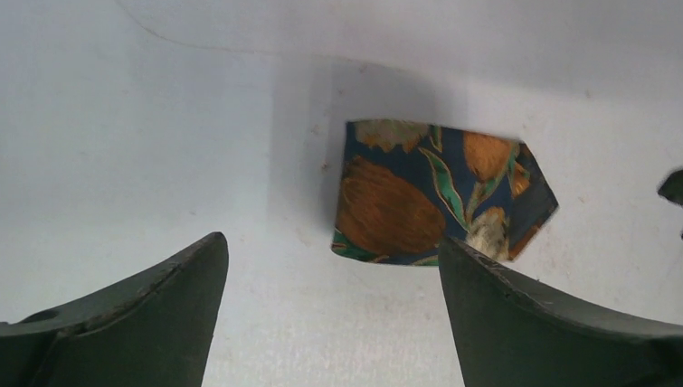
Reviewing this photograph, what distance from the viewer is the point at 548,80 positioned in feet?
0.90

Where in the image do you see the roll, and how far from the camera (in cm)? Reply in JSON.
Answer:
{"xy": [422, 193], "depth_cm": 17.7}

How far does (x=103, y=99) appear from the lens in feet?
0.61

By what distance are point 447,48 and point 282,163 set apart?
128 millimetres

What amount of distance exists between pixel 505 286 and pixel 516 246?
0.19 m

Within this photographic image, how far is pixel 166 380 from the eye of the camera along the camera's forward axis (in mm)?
95

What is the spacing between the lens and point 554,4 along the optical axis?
0.901 ft

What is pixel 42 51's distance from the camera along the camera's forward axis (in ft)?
0.58

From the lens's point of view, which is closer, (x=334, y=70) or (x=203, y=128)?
(x=203, y=128)

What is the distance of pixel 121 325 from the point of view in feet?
0.25

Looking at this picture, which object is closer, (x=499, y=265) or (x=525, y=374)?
(x=525, y=374)

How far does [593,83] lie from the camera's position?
29.0 centimetres

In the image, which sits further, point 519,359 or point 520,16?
point 520,16

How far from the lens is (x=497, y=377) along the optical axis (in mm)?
96

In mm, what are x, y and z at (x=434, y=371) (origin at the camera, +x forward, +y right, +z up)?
(253, 61, -117)

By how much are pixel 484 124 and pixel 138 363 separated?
239 millimetres

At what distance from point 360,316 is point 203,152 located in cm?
13.1

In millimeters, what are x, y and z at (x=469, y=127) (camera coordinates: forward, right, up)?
(254, 83, 43)
